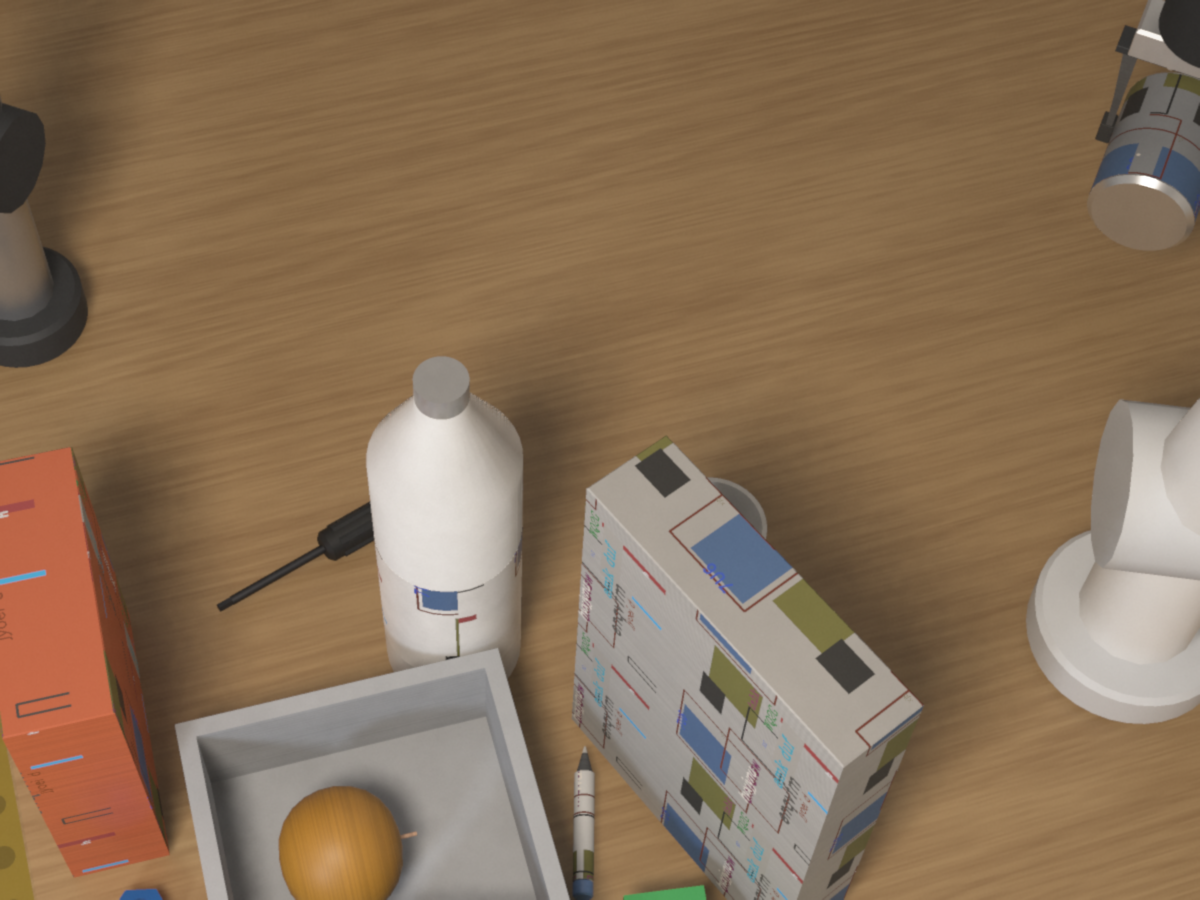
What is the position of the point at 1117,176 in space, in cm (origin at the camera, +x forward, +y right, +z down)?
(139.1, 35.3, -18.6)

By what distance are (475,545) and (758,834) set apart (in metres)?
0.227

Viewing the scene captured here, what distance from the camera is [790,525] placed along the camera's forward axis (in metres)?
1.402

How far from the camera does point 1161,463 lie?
116.3 centimetres

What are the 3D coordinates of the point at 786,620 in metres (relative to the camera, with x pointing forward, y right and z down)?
(1.035, 0.095, 0.086)

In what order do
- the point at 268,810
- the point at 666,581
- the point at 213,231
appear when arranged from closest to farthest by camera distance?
the point at 666,581 < the point at 268,810 < the point at 213,231

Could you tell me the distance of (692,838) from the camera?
124.9 cm

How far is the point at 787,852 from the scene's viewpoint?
1124 mm

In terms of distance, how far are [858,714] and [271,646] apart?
47.6 centimetres

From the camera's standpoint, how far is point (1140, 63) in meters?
1.642

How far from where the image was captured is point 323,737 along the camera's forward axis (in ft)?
4.177

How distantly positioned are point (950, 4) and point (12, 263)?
30.70 inches

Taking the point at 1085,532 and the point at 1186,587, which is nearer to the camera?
the point at 1186,587

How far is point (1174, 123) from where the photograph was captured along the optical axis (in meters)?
1.407

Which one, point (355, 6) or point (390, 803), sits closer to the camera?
point (390, 803)

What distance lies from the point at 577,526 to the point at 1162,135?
0.483 m

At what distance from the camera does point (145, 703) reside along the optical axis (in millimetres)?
1314
